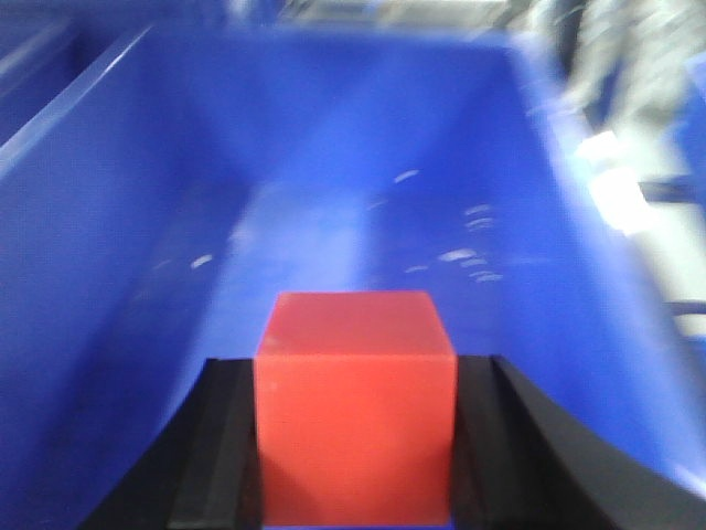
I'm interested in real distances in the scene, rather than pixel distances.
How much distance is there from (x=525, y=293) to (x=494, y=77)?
203 millimetres

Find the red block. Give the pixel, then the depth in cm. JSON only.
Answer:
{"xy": [354, 404], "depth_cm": 9.5}

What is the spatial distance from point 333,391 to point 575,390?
0.778 ft

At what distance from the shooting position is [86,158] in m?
0.389

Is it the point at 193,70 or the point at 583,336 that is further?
the point at 193,70

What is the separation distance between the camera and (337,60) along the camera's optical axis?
48.7cm

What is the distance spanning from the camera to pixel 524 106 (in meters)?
0.423

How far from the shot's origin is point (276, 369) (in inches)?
3.67

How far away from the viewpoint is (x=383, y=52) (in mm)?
480

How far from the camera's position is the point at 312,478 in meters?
0.097

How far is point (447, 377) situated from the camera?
0.094 metres

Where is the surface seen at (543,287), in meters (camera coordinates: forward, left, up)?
(0.357, -0.124, -0.027)

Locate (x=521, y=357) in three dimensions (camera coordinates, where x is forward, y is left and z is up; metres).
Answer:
(0.396, -0.121, -0.080)

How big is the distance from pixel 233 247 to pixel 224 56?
17.2 cm

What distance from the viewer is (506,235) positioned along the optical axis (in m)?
0.465

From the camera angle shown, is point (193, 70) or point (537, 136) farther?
point (193, 70)

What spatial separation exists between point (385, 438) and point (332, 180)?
479 millimetres

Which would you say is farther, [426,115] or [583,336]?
[426,115]
